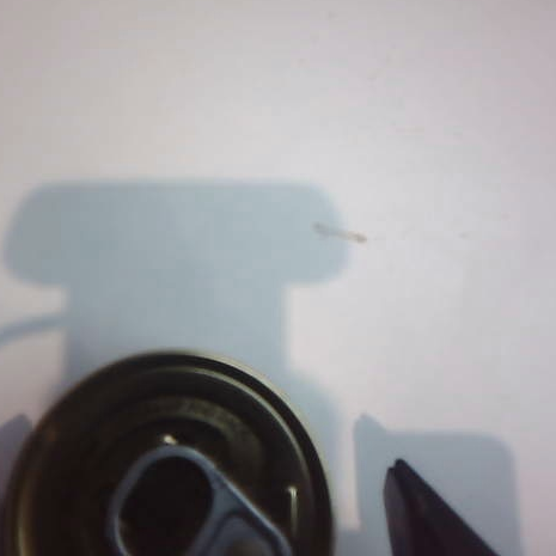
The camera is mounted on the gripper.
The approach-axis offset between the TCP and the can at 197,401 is 6 mm.
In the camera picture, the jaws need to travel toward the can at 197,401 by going up.
